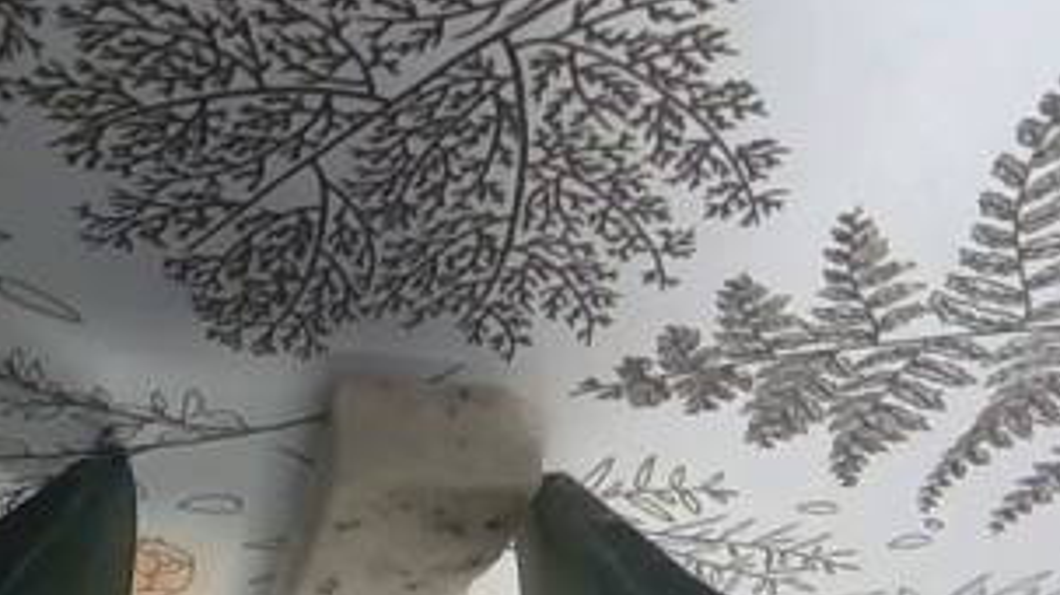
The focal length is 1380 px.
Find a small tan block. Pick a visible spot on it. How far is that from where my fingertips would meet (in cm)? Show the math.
Where the fingertips would meet: at (320, 497), depth ~ 14.9 cm
Small tan block: at (393, 533), depth ~ 14.0 cm
Ahead = object depth - fingertip depth = 14.0 - 14.9 = -0.9 cm
Right of the fingertips ~ 0.8 cm
Down from the fingertips ~ 0.3 cm
Total distance = sqrt(ahead**2 + right**2 + down**2) = sqrt((-0.9)**2 + 0.8**2 + 0.3**2) = 1.2 cm
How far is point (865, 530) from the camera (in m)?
0.167
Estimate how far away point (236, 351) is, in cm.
13.4
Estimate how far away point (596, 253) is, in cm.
12.5
